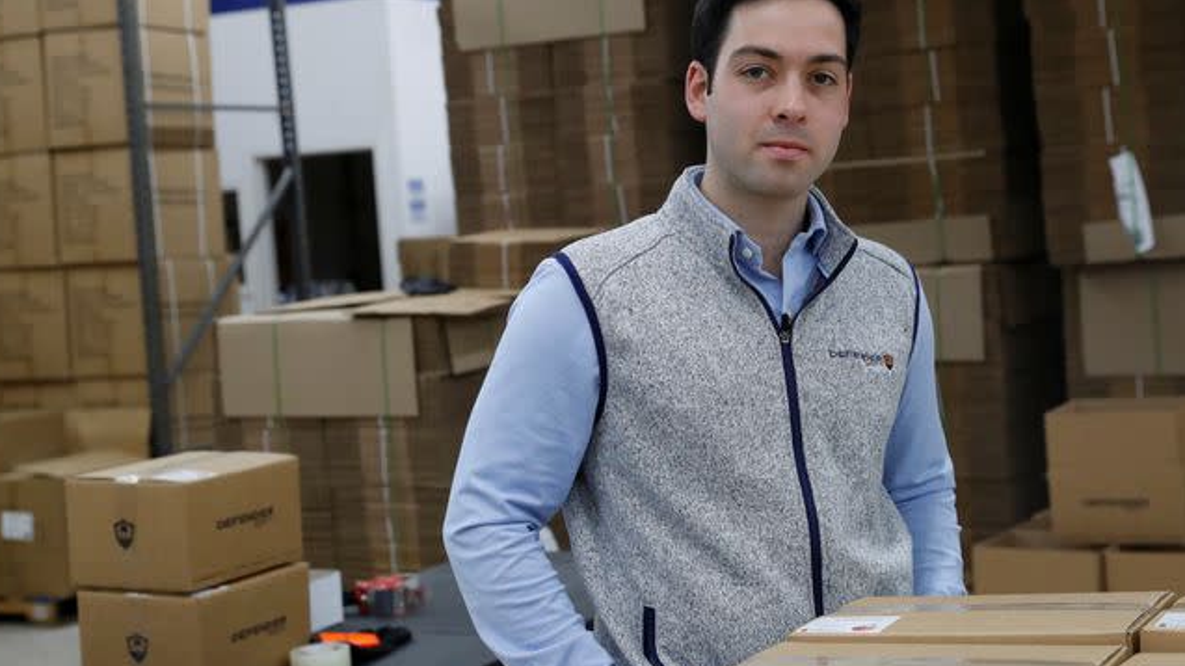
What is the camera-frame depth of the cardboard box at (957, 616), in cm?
174.2
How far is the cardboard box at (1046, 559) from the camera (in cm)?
434.8
